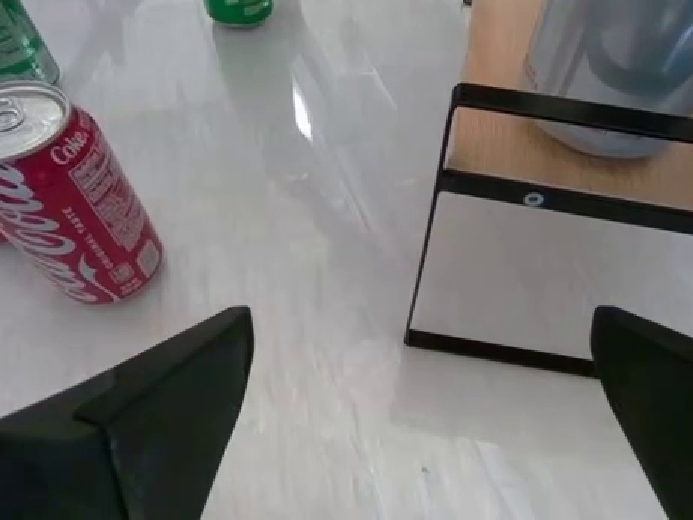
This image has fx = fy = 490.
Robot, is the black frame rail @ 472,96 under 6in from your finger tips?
Yes
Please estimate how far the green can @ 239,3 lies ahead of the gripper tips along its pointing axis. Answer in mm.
About 409mm.
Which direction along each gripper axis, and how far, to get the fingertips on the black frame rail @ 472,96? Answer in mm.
It's 17mm right, 47mm up and 65mm forward in the gripper's frame.
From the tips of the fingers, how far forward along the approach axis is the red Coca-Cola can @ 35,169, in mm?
Something like 114mm.
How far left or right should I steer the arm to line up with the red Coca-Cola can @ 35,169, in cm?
Should be 16.4cm left.
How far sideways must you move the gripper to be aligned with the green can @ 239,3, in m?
Close to 0.147m left.
